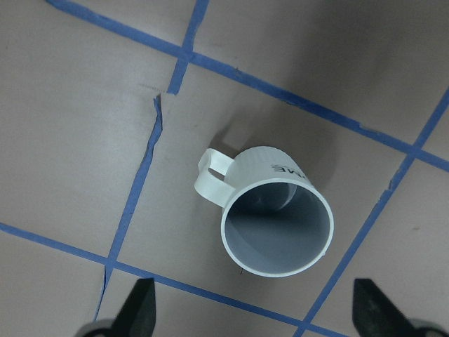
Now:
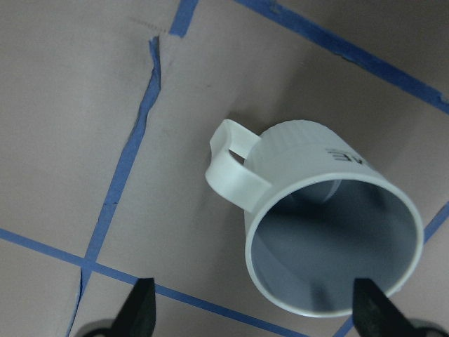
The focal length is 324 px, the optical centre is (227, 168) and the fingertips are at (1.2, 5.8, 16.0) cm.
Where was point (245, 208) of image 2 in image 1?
[220, 205]
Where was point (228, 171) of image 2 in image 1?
[208, 182]
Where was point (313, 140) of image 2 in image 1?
[265, 159]
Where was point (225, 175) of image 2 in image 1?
[206, 185]
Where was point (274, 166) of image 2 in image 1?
[239, 175]
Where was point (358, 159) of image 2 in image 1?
[291, 170]
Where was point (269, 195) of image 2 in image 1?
[233, 195]
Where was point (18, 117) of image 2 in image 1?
[62, 154]
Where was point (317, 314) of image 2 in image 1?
[272, 274]
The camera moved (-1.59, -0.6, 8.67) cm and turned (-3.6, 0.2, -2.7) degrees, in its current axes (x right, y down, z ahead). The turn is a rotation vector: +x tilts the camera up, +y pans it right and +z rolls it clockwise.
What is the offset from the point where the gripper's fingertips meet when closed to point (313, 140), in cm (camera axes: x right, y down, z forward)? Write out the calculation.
Same point in image 1: (265, 159)
Lens distortion: small
With the camera's turn undone = (265, 159) rotated by (3.6, -0.2, 2.7) degrees = (265, 140)
Disparity in x = 265 − 313 = -48 px
Pixels from centre = 265 − 227 = 38 px
Depth = (focal length × move right − pixels from centre × move ahead) ÷ disparity = (324 × (-1.59) − 38 × 8.67) ÷ (-48) = (-515.16 − 329.46) ÷ (-48) = -844.62 ÷ (-48) = 17.6 cm
Right of the camera = (x − centre x) × depth ÷ focal length = (313 − 227) × 17.6 ÷ 324 = 4.7 cm
Down from the camera = (y − centre y) × depth ÷ focal length = (140 − 168) × 17.6 ÷ 324 = -1.5 cm
Offset = (right, down, depth) − fingertips = (4.7, -1.5, 17.6) − (1.2, 5.8, 16.0) = (3.5, -7.3, 1.6) cm
If I closed now, would that point be between the fingertips? no
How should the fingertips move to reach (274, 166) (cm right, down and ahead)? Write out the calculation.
Same point in image 1: (239, 175)
Lens distortion: small
With the camera's turn undone = (239, 175) rotated by (3.6, -0.2, 2.7) degrees = (238, 155)
Disparity in x = 238 − 274 = -36 px
Pixels from centre = 238 − 227 = 11 px
Depth = (focal length × move right − pixels from centre × move ahead) ÷ disparity = (324 × (-1.59) − 11 × 8.67) ÷ (-36) = (-515.16 − 95.37) ÷ (-36) = -610.53 ÷ (-36) = 17.0 cm
Right of the camera = (x − centre x) × depth ÷ focal length = (274 − 227) × 17.0 ÷ 324 = 2.5 cm
Down from the camera = (y − centre y) × depth ÷ focal length = (166 − 168) × 17.0 ÷ 324 = -0.1 cm
Offset = (right, down, depth) − fingertips = (2.5, -0.1, 17.0) − (1.2, 5.8, 16.0) = (1.3, -5.9, 1.0) cm
If I closed now, would that point be between the fingertips? no
